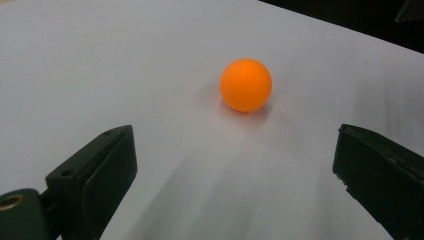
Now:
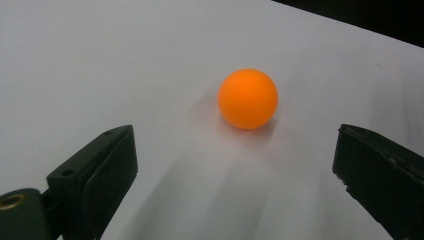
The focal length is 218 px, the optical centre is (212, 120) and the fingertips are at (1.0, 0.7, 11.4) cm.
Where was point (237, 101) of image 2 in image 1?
[236, 86]
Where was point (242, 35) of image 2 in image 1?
[241, 34]
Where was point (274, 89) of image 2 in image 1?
[269, 77]
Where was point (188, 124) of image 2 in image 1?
[192, 109]
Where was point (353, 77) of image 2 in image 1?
[342, 72]
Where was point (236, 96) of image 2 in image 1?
[236, 82]
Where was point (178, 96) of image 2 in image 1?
[183, 86]
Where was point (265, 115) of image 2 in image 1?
[261, 99]
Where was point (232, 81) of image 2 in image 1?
[232, 69]
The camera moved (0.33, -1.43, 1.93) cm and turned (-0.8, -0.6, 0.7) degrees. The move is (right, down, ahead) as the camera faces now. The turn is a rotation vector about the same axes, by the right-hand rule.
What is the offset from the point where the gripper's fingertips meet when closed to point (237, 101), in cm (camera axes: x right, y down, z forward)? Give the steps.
In image 1: (236, 86)
Lens distortion: small
Without the rotation = (236, 86) rotated by (0.8, 0.6, -0.7) degrees = (238, 83)
Shift in y = 83 − 101 = -18 px
Pixels from centre = 83 − 120 = -37 px
Depth = (focal length × move down − pixels from centre × move ahead) ÷ shift = (218 × (-1.43) − (-37) × 1.93) ÷ (-18) = (-311.74 − (-71.41)) ÷ (-18) = -240.33 ÷ (-18) = 13.4 cm
Right of the camera = (x − centre x) × depth ÷ focal length = (237 − 212) × 13.4 ÷ 218 = 1.5 cm
Down from the camera = (y − centre y) × depth ÷ focal length = (101 − 120) × 13.4 ÷ 218 = -1.2 cm
Offset = (right, down, depth) − fingertips = (1.5, -1.2, 13.4) − (1.0, 0.7, 11.4) = (0.5, -1.9, 2.0) cm
Between the fingers? no
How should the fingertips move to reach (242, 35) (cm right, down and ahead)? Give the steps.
In image 1: (241, 34)
Lens distortion: small
Without the rotation = (241, 34) rotated by (0.8, 0.6, -0.7) degrees = (242, 30)
Shift in y = 30 − 35 = -5 px, too small to triangulate
Depth ≈ 24.8 cm
Right of the camera = (x − centre x) × depth ÷ focal length = (242 − 212) × 24.8 ÷ 218 = 3.4 cm
Down from the camera = (y − centre y) × depth ÷ focal length = (35 − 120) × 24.8 ÷ 218 = -9.7 cm
Offset = (right, down, depth) − fingertips = (3.4, -9.7, 24.8) − (1.0, 0.7, 11.4) = (2.4, -10.4, 13.4) cm
Between the fingers? no
